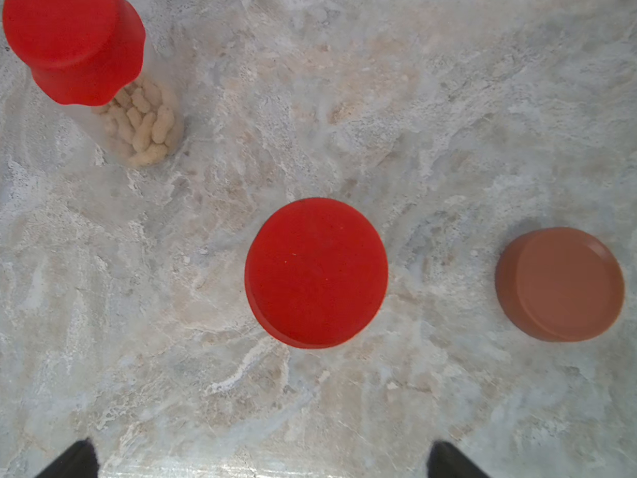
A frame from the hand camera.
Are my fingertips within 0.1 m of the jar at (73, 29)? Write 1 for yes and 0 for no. 0
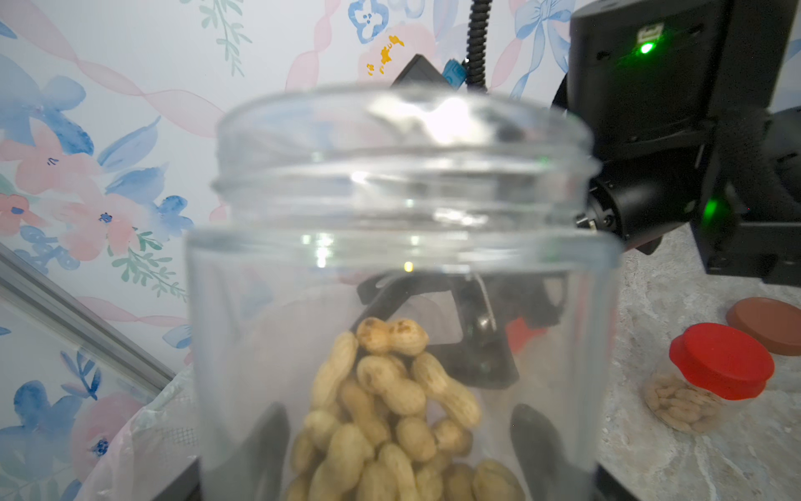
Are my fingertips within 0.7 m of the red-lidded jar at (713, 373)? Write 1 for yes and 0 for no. 1
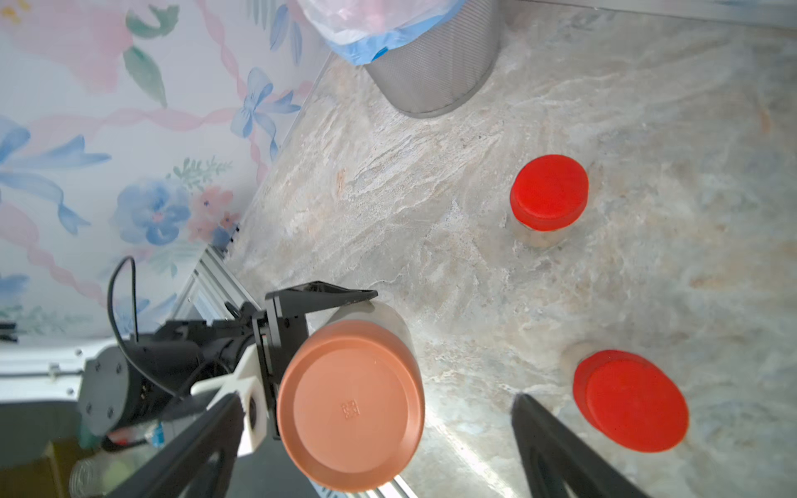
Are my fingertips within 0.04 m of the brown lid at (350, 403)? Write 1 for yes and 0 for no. 0
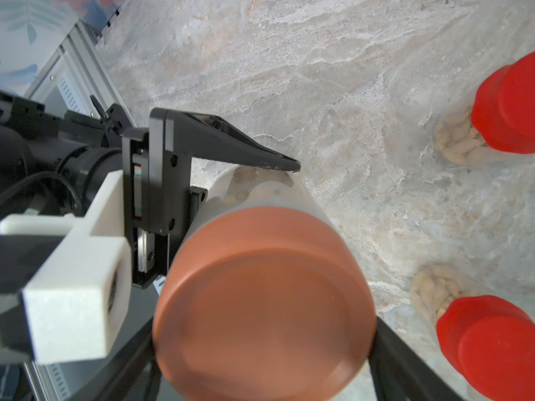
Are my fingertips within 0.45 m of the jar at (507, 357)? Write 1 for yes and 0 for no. 1
